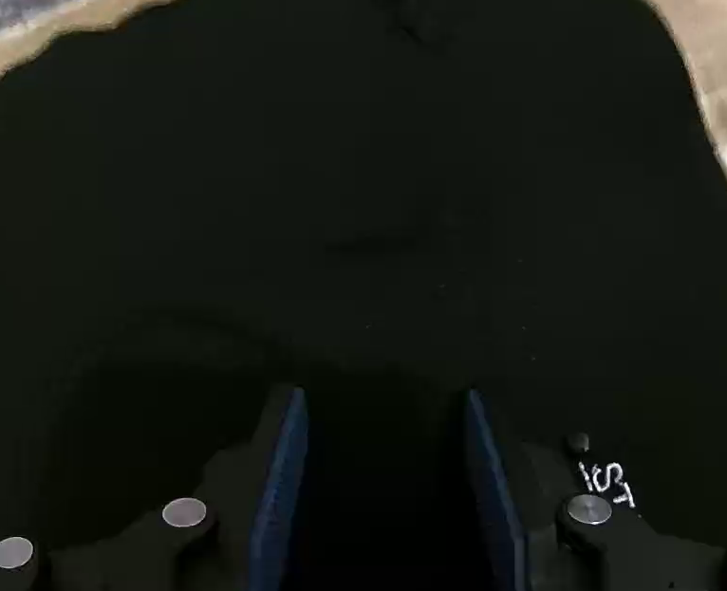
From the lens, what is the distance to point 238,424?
13.2 centimetres

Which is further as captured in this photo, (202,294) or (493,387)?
(202,294)

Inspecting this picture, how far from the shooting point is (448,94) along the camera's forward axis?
0.540 ft

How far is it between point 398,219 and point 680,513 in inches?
3.80

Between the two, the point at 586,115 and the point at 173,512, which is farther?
the point at 586,115

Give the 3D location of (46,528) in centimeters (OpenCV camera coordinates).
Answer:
(-8.3, 6.3, 12.9)

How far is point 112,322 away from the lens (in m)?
0.156

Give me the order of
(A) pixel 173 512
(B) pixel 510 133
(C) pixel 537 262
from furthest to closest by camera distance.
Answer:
(B) pixel 510 133
(C) pixel 537 262
(A) pixel 173 512

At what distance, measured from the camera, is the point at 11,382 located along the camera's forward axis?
6.07 inches

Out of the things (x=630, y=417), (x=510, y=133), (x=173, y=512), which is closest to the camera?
(x=173, y=512)

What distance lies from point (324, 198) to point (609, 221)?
7.5cm

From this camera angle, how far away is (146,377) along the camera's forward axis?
0.144 m

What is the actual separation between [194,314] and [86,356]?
3.6 cm

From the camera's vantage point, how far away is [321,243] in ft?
0.494

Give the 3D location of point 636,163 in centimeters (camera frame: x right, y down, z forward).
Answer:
(7.1, -3.3, 13.7)

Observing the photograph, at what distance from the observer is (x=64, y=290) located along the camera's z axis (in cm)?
16.7

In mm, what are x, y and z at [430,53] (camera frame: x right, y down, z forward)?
(21, -77, 175)

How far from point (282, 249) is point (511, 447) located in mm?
82

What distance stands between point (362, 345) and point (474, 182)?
2.04 inches

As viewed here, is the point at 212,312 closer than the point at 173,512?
No

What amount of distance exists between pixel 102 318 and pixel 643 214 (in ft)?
0.487

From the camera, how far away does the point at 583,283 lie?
126 millimetres

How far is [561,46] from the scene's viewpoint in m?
0.163
